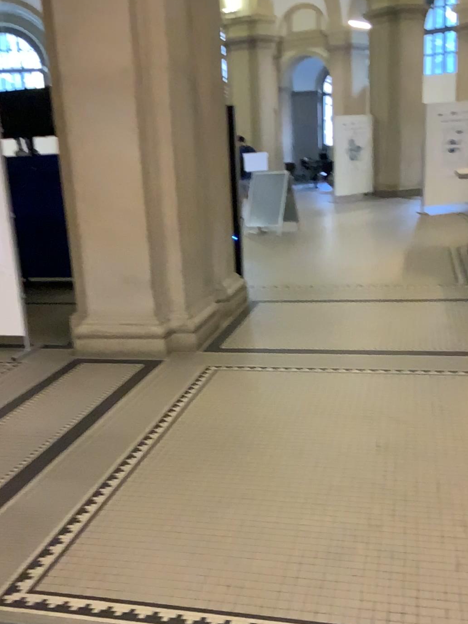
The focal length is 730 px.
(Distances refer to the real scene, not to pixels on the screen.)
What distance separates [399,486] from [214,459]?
852mm

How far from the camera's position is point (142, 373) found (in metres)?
4.71

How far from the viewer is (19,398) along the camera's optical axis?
4.34 m

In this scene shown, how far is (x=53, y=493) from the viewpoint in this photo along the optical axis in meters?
3.11

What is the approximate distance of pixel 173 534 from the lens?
2747mm

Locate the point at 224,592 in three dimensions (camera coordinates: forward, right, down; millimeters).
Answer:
(2371, -30, 928)

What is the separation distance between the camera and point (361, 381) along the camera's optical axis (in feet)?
14.4

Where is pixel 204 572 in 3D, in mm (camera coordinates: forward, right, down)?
(2491, -103, 903)

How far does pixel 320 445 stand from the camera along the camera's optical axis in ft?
11.5

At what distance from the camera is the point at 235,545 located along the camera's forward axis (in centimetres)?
266

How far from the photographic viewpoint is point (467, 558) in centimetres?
250

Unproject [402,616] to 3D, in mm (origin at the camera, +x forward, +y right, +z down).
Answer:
(2207, 515, 933)

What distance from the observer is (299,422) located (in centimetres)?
379
